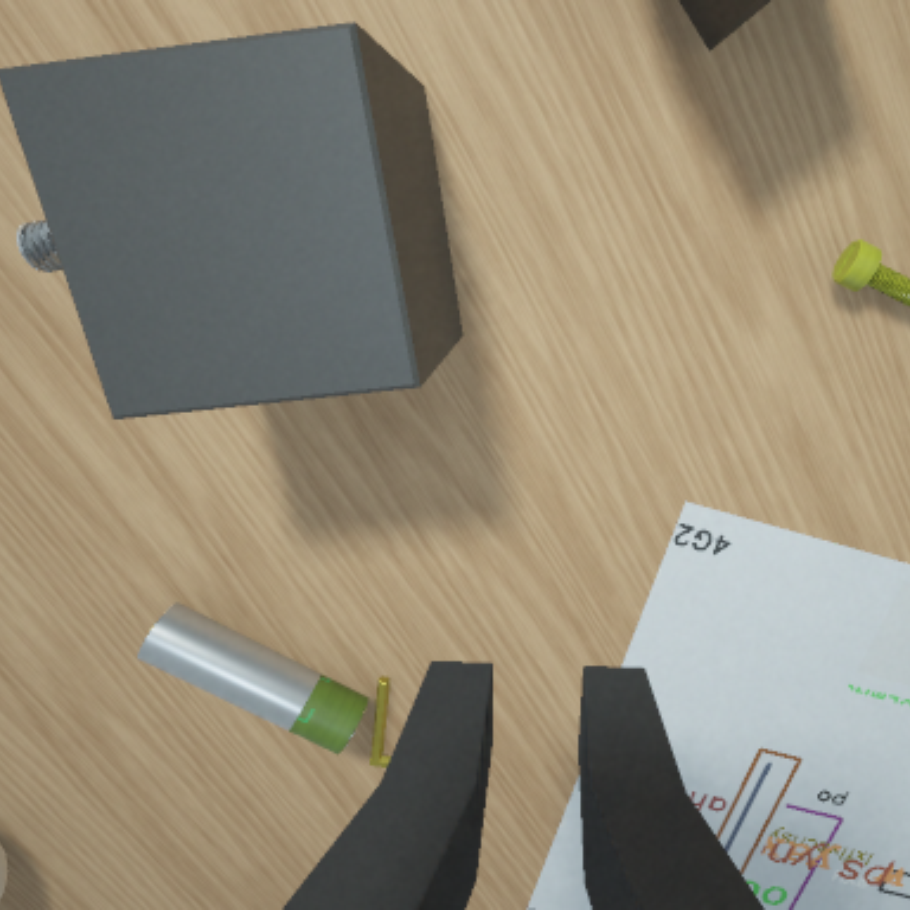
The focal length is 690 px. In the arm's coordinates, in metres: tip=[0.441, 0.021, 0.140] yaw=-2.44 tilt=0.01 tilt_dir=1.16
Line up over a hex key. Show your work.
Hex key: at (380, 723)
Where the gripper would land: (548, 484)
Error right in the picture ≈ -0.051 m
Error up in the picture ≈ -0.084 m
Picture right, in the arm's axes = (cos(yaw), sin(yaw)) = (cos(-2.44), sin(-2.44)) = (-0.764, -0.645)
Picture up, in the arm's axes = (-sin(yaw), cos(yaw)) = (0.645, -0.764)
Move = error right × picture right + error up × picture up = -0.051 × (-0.764, -0.645) + (-0.084) × (0.645, -0.764) = (-0.015, 0.097) m
Target = tip + move = (0.441, 0.021) + (-0.015, 0.097) = (0.426, 0.118) m
Distance to move = √((-0.015)² + 0.097²) = 0.098 m
Lined up before moving (within 0.02 m)? 0.098 ≥ 0.02, so no
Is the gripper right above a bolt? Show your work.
Bolt: at (885, 280)
Where the gripper would land: (548, 484)
Error right in the picture ≈ 0.081 m
Error up in the picture ≈ 0.060 m
Picture right, in the arm's axes = (cos(yaw), sin(yaw)) = (cos(-2.44), sin(-2.44)) = (-0.764, -0.645)
Picture up, in the arm's axes = (-sin(yaw), cos(yaw)) = (0.645, -0.764)
Move = error right × picture right + error up × picture up = 0.081 × (-0.764, -0.645) + 0.060 × (0.645, -0.764) = (-0.023, -0.098) m
Target = tip + move = (0.441, 0.021) + (-0.023, -0.098) = (0.418, -0.077) m
Distance to move = √((-0.023)² + (-0.098)²) = 0.101 m
Lined up (within 0.02 m)? 0.101 ≥ 0.02, so no
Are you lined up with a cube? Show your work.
Cube: at (242, 216)
Where the gripper would land: (548, 484)
Error right in the picture ≈ -0.053 m
Error up in the picture ≈ 0.071 m
Picture right, in the arm's axes = (cos(yaw), sin(yaw)) = (cos(-2.44), sin(-2.44)) = (-0.764, -0.645)
Picture up, in the arm's axes = (-sin(yaw), cos(yaw)) = (0.645, -0.764)
Move = error right × picture right + error up × picture up = -0.053 × (-0.764, -0.645) + 0.071 × (0.645, -0.764) = (0.086, -0.020) m
Target = tip + move = (0.441, 0.021) + (0.086, -0.020) = (0.527, 0.001) m
Distance to move = √(0.086² + (-0.020)²) = 0.088 m
Lined up (within 0.02 m)? 0.088 ≥ 0.02, so no
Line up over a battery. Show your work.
Battery: at (254, 676)
Where the gripper would land: (548, 484)
Error right in the picture ≈ -0.084 m
Error up in the picture ≈ -0.057 m
Picture right, in the arm's axes = (cos(yaw), sin(yaw)) = (cos(-2.44), sin(-2.44)) = (-0.764, -0.645)
Picture up, in the arm's axes = (-sin(yaw), cos(yaw)) = (0.645, -0.764)
Move = error right × picture right + error up × picture up = -0.084 × (-0.764, -0.645) + (-0.057) × (0.645, -0.764) = (0.027, 0.098) m
Target = tip + move = (0.441, 0.021) + (0.027, 0.098) = (0.468, 0.119) m
Distance to move = √(0.027² + 0.098²) = 0.102 m
Lined up before moving (within 0.02 m)? 0.102 ≥ 0.02, so no
